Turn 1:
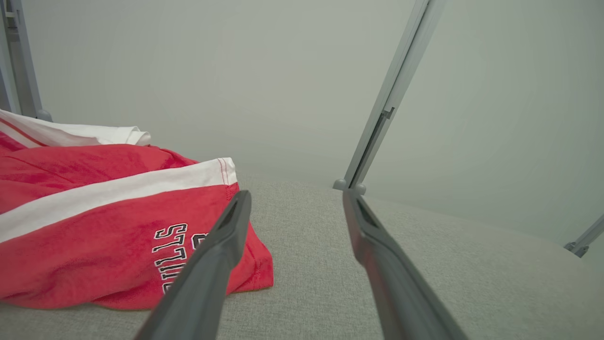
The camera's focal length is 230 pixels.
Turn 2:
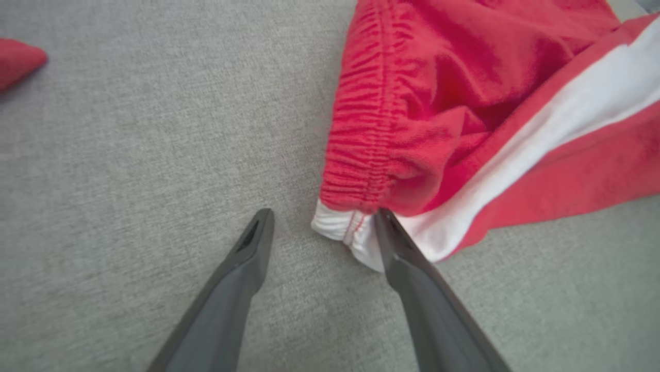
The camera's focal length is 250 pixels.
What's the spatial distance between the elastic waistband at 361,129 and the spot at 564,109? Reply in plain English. Straight-line distance, the elastic waistband at 361,129 to the spot at 564,109: 3.5 in.
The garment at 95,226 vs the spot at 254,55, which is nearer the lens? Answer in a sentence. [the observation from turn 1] For the garment at 95,226 versus the spot at 254,55, closer to the camera is the garment at 95,226.
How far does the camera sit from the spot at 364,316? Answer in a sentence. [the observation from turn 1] Looking through the camera, the spot at 364,316 is about 8.6 in away.
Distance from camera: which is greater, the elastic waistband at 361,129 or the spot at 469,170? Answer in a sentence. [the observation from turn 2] Comparing how far the elastic waistband at 361,129 and the spot at 469,170 are from the camera, the farther is the spot at 469,170.
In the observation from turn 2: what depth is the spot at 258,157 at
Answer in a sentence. The range from the camera to the spot at 258,157 is 4.4 in.
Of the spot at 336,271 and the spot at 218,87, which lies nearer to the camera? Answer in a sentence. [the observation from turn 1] For the spot at 336,271 versus the spot at 218,87, closer to the camera is the spot at 336,271.
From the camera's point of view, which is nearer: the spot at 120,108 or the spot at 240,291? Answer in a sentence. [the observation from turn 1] Of the spot at 120,108 and the spot at 240,291, the lower depth value goes to the spot at 240,291.
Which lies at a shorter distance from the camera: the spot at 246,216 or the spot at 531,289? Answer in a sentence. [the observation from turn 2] Comparing how far the spot at 246,216 and the spot at 531,289 are from the camera, the nearer is the spot at 246,216.
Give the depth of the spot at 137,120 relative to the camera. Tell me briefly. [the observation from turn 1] The depth of the spot at 137,120 is 26.3 in.
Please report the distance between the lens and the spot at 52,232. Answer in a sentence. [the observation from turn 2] Relative to the camera, the spot at 52,232 sits at a depth of 3.3 in.
